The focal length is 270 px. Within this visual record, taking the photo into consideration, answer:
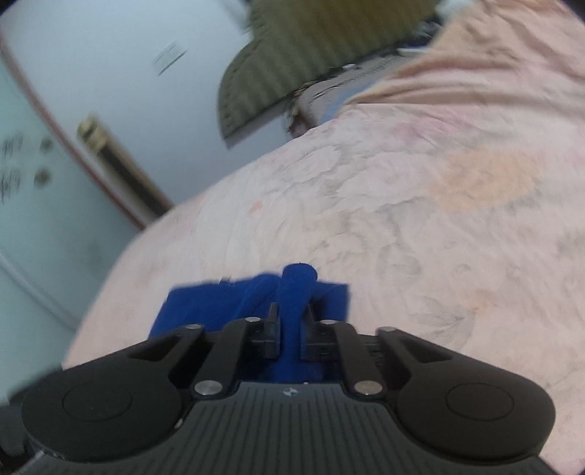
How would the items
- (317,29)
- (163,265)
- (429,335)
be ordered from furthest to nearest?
(317,29)
(163,265)
(429,335)

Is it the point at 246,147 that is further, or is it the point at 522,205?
the point at 246,147

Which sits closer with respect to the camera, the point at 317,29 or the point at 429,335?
the point at 429,335

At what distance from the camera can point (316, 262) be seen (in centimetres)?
25.3

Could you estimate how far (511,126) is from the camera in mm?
201

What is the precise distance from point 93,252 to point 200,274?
1.163m

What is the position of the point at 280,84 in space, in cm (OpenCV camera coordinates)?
(-5.8, -76.3, 113.5)

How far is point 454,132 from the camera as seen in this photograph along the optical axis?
0.839ft

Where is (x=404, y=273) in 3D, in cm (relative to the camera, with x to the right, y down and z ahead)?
(8.2, 2.0, 18.8)

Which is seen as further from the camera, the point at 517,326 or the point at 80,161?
the point at 80,161

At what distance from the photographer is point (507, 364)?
0.102m

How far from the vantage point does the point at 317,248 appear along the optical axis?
26.6 cm

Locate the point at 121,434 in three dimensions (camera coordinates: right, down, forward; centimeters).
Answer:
(-3.3, 3.7, 3.5)

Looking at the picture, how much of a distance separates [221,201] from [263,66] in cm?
92.6

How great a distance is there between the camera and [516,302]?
0.120m

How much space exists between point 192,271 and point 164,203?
99.9cm

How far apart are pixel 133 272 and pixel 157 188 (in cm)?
79.1

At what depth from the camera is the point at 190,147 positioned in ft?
4.266

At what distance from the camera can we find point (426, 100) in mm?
333

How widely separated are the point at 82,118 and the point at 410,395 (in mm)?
1764

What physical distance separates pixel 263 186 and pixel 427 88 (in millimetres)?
318

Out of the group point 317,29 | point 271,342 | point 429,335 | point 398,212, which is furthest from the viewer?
point 317,29

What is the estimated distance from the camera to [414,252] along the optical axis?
0.639 feet
